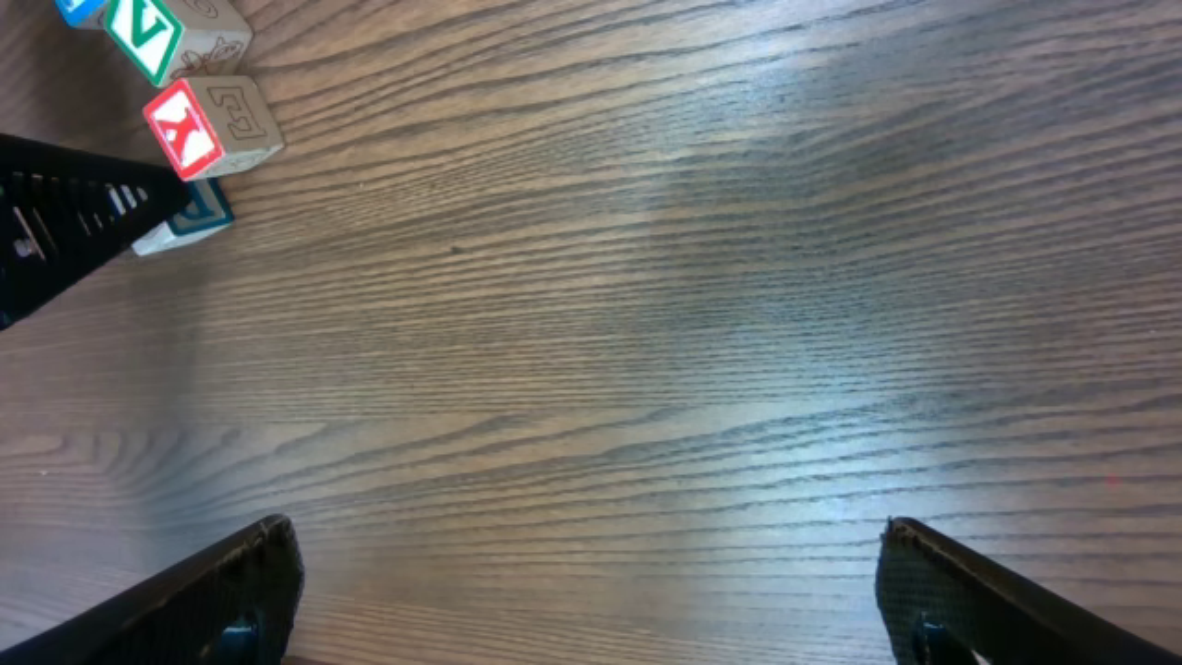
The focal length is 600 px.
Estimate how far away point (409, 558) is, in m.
0.33
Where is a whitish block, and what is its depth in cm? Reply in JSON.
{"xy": [207, 215], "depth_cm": 26.3}
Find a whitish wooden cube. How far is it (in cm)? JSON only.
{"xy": [215, 128], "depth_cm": 22.2}
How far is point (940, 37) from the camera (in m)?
0.16
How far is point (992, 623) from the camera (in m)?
0.07
